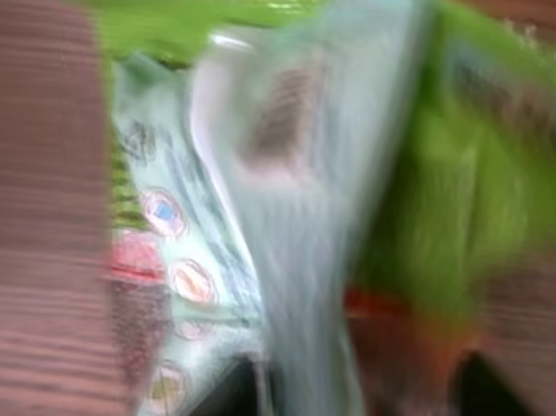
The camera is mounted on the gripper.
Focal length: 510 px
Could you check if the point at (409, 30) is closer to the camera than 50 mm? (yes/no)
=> no
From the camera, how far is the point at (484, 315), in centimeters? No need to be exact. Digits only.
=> 17
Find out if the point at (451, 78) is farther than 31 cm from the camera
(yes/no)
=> no
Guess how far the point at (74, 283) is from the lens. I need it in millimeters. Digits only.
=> 183
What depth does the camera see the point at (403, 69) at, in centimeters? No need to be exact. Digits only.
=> 13
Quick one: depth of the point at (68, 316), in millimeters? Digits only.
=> 188
